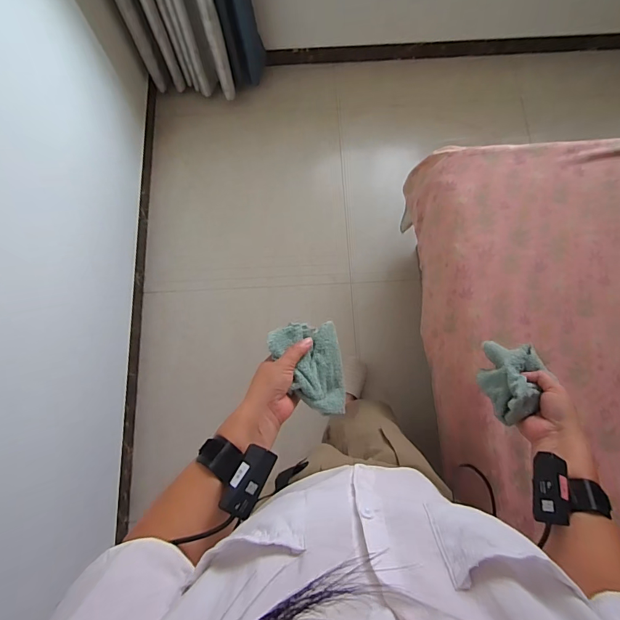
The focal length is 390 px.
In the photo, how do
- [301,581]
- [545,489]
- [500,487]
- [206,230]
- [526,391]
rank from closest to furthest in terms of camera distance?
[301,581], [545,489], [526,391], [500,487], [206,230]

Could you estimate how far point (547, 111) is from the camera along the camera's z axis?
1833 mm

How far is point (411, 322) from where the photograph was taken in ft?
4.82

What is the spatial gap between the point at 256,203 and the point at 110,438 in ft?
3.59

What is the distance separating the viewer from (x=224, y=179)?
175.1 centimetres

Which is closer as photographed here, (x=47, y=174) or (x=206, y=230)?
(x=47, y=174)

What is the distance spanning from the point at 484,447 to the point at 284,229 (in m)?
1.18

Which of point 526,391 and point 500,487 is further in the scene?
point 500,487

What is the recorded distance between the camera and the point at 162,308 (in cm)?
161.2

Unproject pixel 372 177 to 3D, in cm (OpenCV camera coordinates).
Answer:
(27.4, -58.1, 172.3)

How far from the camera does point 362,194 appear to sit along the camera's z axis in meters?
1.71

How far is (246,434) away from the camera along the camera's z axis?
0.45m

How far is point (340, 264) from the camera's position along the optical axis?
1627 mm

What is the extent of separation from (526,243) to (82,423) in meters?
1.41

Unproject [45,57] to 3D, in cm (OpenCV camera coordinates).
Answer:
(-71.3, -68.2, 106.1)

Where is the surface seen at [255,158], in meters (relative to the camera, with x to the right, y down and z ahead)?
(-0.249, -0.694, 1.799)

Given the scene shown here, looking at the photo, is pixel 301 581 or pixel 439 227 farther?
pixel 439 227

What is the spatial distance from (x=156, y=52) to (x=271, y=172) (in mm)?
654

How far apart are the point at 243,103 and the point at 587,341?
172.3 centimetres

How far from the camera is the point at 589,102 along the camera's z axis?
1.84 m

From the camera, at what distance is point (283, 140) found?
1.84 meters

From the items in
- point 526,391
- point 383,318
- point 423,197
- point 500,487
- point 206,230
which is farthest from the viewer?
point 206,230

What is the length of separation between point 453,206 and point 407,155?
34.27 inches
